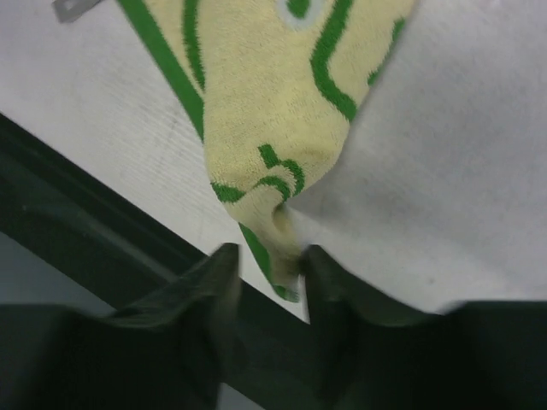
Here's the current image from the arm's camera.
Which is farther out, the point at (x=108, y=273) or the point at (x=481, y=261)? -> the point at (x=108, y=273)
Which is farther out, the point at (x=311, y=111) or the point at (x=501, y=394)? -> the point at (x=311, y=111)
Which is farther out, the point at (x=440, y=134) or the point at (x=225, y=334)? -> the point at (x=440, y=134)
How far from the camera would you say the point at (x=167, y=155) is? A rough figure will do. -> 22 cm
